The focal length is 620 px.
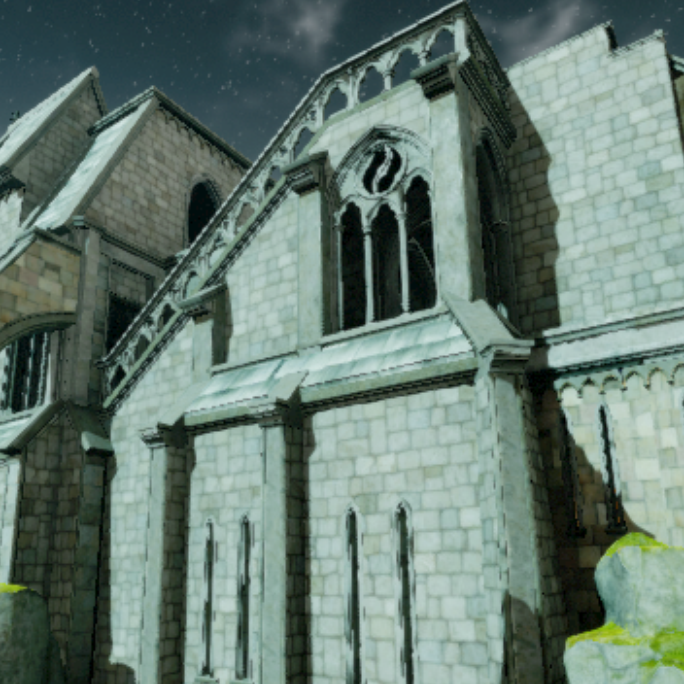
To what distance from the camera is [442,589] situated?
361 inches

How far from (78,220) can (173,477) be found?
9.26 m

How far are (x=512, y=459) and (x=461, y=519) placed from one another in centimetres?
125

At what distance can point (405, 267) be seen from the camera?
1260 centimetres

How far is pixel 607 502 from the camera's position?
1119 centimetres

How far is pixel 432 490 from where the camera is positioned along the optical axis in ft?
32.0

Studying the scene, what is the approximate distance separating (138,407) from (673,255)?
41.8 feet

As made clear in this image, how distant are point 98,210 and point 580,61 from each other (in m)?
13.7

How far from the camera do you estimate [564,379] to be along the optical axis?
40.4ft

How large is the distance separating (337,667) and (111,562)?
777cm

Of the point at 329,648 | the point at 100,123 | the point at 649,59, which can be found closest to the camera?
the point at 329,648

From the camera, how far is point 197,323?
1501 centimetres

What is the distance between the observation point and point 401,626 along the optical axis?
9.36m

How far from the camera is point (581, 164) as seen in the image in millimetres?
13970

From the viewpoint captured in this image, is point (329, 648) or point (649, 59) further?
point (649, 59)

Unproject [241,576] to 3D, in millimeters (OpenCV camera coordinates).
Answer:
(-1911, 4482, 11400)

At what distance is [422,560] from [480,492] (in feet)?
4.77

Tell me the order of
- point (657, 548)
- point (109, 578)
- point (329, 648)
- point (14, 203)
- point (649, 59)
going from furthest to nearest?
point (14, 203) > point (109, 578) > point (649, 59) > point (329, 648) > point (657, 548)

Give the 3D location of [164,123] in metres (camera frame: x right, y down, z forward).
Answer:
(-6.18, -7.44, 22.76)

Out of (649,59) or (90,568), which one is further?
(90,568)

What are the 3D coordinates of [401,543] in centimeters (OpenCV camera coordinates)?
(97, 331, 985)

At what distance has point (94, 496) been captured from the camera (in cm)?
1562
